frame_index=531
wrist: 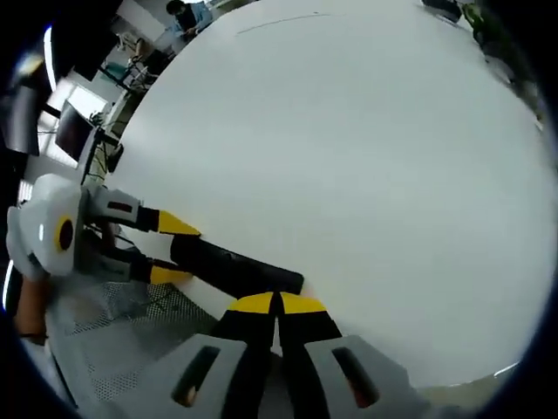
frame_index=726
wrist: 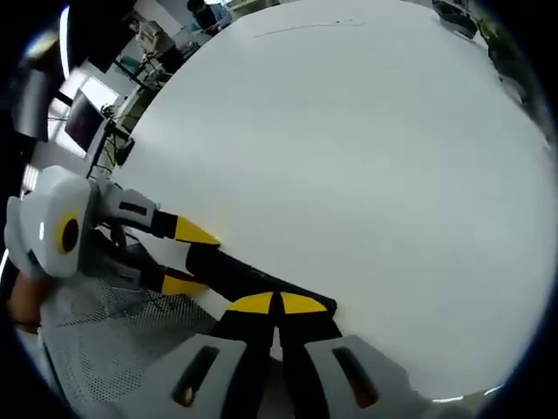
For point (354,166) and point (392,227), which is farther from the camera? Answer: point (354,166)
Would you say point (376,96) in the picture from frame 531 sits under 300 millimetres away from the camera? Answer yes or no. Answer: yes
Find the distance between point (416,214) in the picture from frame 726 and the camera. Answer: 117 millimetres
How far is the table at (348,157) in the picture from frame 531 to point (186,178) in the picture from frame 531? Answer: 199 millimetres
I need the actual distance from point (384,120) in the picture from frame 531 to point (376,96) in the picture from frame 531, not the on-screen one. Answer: 33 millimetres
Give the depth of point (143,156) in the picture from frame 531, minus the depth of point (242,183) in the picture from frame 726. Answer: 117 millimetres
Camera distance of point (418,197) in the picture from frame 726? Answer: 119 millimetres
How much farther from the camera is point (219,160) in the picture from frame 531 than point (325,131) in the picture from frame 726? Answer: 34 millimetres
